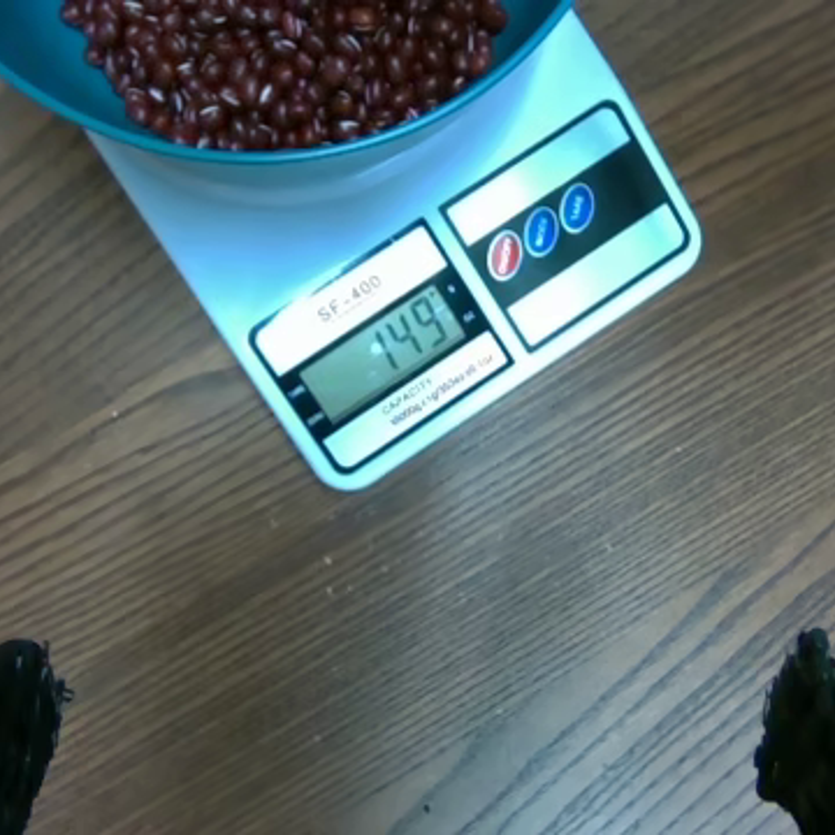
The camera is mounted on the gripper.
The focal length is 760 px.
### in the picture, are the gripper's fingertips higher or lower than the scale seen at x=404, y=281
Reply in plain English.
The gripper's fingertips are lower in the picture.

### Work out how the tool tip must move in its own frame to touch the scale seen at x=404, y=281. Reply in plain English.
It needs 0.6 cm to the left, 0.5 cm up and 16.7 cm forward.

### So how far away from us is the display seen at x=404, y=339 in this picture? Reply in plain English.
It's 24.7 cm away.

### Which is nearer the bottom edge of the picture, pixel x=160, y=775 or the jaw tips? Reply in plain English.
Pixel x=160, y=775 is closer to the bottom edge than the jaw tips.

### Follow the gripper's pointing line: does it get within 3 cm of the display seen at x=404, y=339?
yes

